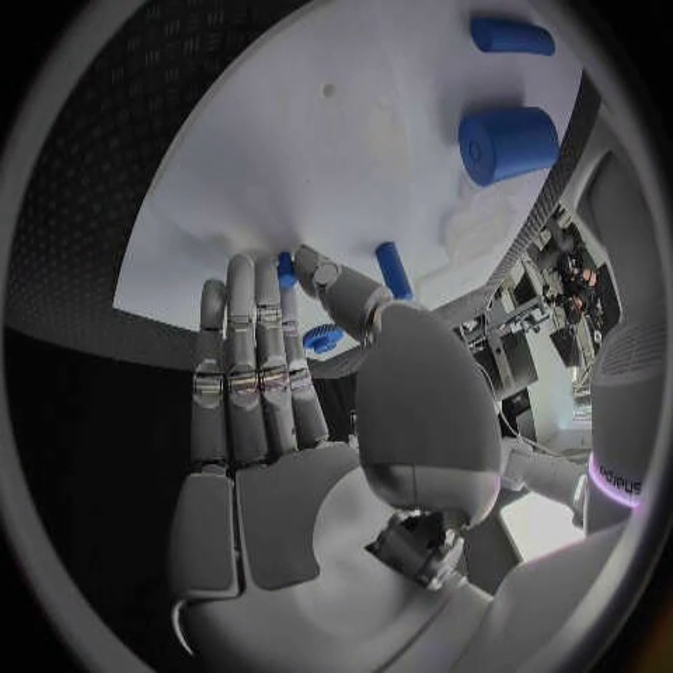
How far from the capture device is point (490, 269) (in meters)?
0.247

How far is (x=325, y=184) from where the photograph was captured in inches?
3.41

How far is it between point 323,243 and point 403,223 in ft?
0.207

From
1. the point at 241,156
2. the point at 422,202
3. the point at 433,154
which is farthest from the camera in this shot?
the point at 422,202

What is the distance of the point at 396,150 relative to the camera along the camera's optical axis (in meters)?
0.078

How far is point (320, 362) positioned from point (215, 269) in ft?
1.200

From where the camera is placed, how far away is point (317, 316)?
8.95 inches

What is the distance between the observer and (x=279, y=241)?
0.364ft

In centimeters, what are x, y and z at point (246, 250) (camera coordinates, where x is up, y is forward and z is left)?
(4.3, 10.7, 5.4)

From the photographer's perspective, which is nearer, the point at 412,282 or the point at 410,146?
the point at 410,146

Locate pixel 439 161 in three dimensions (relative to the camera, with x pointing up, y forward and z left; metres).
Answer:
(0.086, 0.086, -0.067)

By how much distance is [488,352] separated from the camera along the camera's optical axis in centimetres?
101.6

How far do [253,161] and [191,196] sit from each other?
0.111ft

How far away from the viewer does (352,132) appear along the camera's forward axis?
0.067 metres

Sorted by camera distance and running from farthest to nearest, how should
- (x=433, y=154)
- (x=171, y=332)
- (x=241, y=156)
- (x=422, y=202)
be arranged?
(x=171, y=332) > (x=422, y=202) > (x=433, y=154) > (x=241, y=156)

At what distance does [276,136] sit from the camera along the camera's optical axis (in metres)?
0.060

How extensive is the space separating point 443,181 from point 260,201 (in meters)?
0.119

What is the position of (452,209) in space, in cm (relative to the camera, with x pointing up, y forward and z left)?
(8.3, 12.2, -10.0)

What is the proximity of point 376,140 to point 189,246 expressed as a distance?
11.4 cm

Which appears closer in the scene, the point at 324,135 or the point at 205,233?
the point at 324,135

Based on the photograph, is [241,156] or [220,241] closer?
[241,156]

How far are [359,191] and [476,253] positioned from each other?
18.5 centimetres

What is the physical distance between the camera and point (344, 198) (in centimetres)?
9.7
